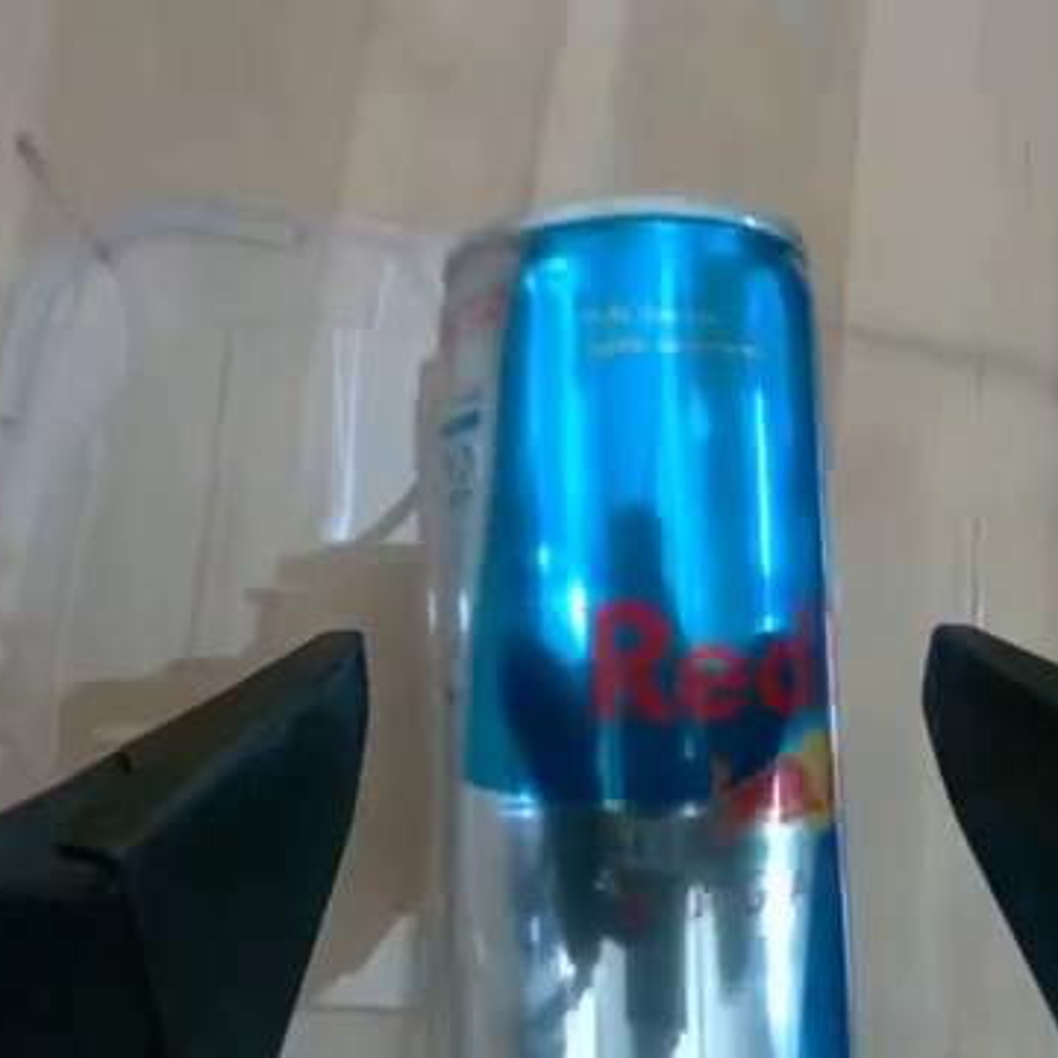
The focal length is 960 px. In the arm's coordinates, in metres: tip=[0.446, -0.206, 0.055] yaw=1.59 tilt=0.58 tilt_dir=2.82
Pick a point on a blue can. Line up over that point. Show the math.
Blue can: pixel (639, 589)
Going straight down, the gripper lands at: (654, 683)
Offset right in the picture ~ -0.006 m
Offset up in the picture ~ 0.009 m
Picture right, in the arm's axes = (cos(yaw), sin(yaw)) = (cos(1.59), sin(1.59)) = (-0.019, 1.000)
Picture up, in the arm's axes = (-sin(yaw), cos(yaw)) = (-1.000, -0.019)
Move = offset right * picture right + offset up * picture up = -0.006 * (-0.019, 1.000) + 0.009 * (-1.000, -0.019) = (-0.009, -0.006) m
Target = tip + move = (0.446, -0.206) + (-0.009, -0.006) = (0.437, -0.212) m
Length of the move = sqrt((-0.009)**2 + (-0.006)**2) = 0.011 m
Lined up before the move (within 0.02 m)? 0.011 < 0.02, so yes
